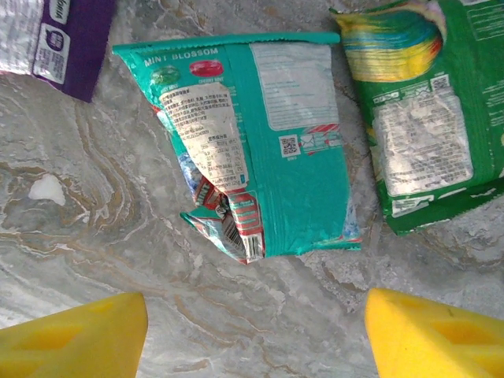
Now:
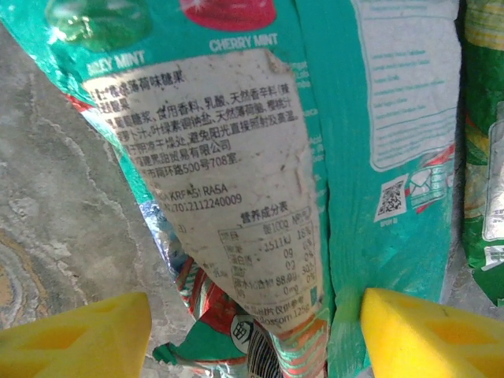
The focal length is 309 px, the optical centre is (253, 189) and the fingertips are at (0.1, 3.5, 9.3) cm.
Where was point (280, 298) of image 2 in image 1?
[225, 174]
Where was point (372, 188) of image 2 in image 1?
[273, 137]
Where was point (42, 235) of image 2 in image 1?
[136, 172]
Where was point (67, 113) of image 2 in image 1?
[151, 118]
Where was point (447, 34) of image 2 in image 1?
[311, 74]
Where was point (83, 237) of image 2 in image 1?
[152, 175]
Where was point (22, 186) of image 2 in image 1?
[130, 149]
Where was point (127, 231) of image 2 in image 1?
[172, 173]
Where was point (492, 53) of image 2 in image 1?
[363, 83]
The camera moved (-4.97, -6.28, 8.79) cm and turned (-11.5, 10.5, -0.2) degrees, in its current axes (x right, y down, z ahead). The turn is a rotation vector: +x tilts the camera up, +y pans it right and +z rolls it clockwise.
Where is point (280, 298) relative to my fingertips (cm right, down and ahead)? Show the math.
In image 1: (225, 174)
Lens distortion: small
With the camera's turn undone = (225, 174) rotated by (11.5, -10.5, 0.2) degrees = (164, 108)
Parallax in y = 108 - 298 = -190 px
Pixels from centre = 108 - 189 = -81 px
Depth = (focal length * move down - pixels from centre * move ahead) / parallax = (309 * (-6.28) - (-81) * 8.79) / (-190) = (-1940.52 - (-711.99)) / (-190) = -1228.53 / (-190) = 6.5 cm
Right of the camera = (x - centre x) * depth / focal length = (280 - 253) * 6.5 / 309 = 0.6 cm
Down from the camera = (y - centre y) * depth / focal length = (298 - 189) * 6.5 / 309 = 2.3 cm
Offset = (right, down, depth) - fingertips = (0.6, 2.3, 6.5) - (0.1, 3.5, 9.3) = (0.5, -1.2, -2.8) cm
Between the fingers? no
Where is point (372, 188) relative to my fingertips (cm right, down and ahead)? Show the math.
In image 1: (273, 137)
Lens distortion: small
With the camera's turn undone = (273, 137) rotated by (11.5, -10.5, 0.2) degrees = (216, 69)
Parallax in x = 216 - 372 = -156 px
Pixels from centre = 216 - 253 = -37 px
Depth = (focal length * move right - pixels from centre * move ahead) / parallax = (309 * (-4.97) - (-37) * 8.79) / (-156) = (-1535.73 - (-325.23)) / (-156) = -1210.5 / (-156) = 7.8 cm
Right of the camera = (x - centre x) * depth / focal length = (372 - 253) * 7.8 / 309 = 3.0 cm
Down from the camera = (y - centre y) * depth / focal length = (188 - 189) * 7.8 / 309 = 0.0 cm
Offset = (right, down, depth) - fingertips = (3.0, 0.0, 7.8) - (0.1, 3.5, 9.3) = (2.9, -3.5, -1.5) cm
Between the fingers? no
